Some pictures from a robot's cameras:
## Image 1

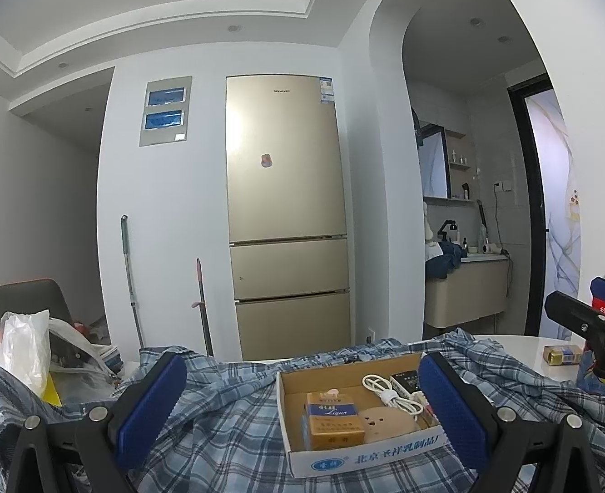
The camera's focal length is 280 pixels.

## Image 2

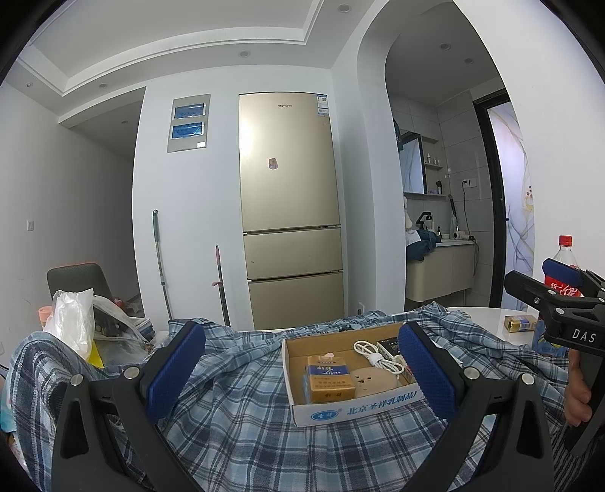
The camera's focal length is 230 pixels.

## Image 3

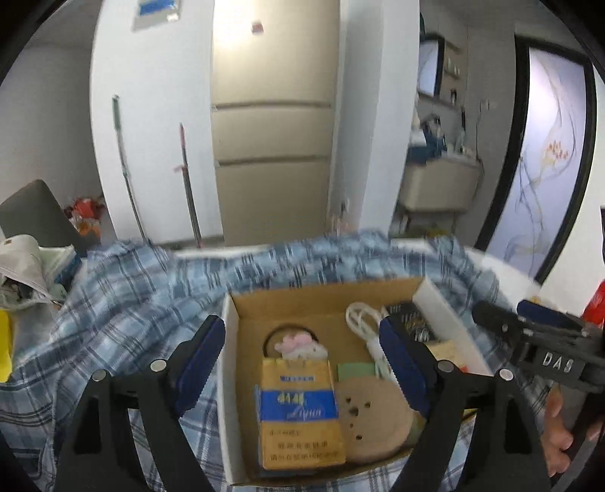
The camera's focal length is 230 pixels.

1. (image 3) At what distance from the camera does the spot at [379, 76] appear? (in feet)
2.8 feet
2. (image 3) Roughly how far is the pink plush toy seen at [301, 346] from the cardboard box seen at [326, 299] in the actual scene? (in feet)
0.2 feet
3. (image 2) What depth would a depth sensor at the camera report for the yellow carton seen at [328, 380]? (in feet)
0.8 feet
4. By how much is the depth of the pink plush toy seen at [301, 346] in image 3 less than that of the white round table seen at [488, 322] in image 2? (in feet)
0.7 feet
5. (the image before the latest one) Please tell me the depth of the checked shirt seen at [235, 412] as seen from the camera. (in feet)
0.8 feet
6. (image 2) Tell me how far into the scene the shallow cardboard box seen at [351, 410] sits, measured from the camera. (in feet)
0.7 feet
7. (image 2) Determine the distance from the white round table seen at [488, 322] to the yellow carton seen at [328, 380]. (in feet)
1.5 feet
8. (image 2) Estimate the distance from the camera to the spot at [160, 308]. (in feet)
5.1 feet
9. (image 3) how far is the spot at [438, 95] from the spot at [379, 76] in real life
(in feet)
3.1 feet
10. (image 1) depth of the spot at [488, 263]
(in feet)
4.9 feet
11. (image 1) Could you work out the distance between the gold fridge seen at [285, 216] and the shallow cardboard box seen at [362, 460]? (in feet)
3.5 feet
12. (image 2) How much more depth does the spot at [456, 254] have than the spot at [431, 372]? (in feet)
4.7 feet
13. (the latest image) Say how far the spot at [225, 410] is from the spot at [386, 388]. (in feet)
0.4 feet
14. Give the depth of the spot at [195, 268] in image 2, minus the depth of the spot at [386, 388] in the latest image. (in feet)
4.7 feet
